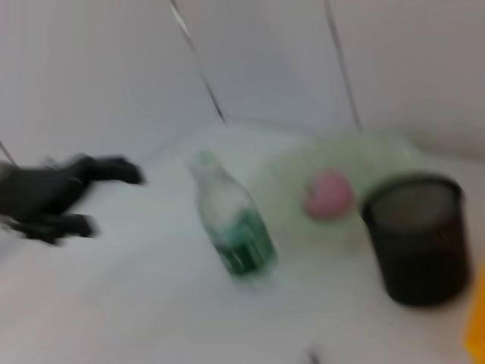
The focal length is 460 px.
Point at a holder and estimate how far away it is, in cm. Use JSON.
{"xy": [420, 236], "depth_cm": 37.8}
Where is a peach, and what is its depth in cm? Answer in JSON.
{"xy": [330, 193], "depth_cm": 54.3}
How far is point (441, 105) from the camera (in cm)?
57.1
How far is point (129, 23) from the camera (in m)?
0.879
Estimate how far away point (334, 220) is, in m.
0.527
